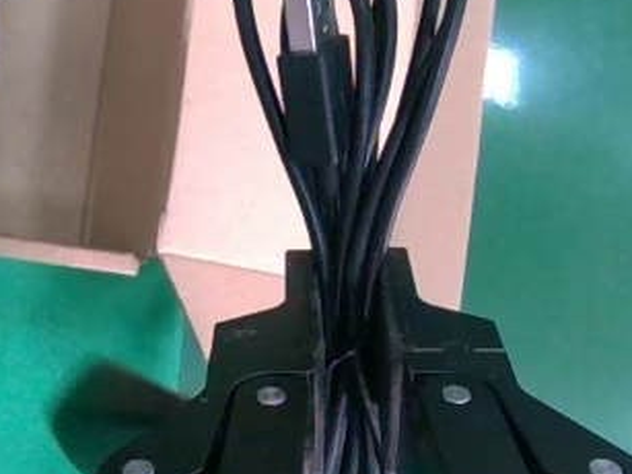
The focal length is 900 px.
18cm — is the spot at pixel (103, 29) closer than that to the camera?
Nope

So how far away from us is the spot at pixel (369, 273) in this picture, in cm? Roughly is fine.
14cm

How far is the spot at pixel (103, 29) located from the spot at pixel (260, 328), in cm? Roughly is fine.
27cm

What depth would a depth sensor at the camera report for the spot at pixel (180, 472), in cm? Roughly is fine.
10cm

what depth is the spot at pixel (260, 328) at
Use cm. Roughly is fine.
13cm

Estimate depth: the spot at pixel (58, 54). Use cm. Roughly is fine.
36cm

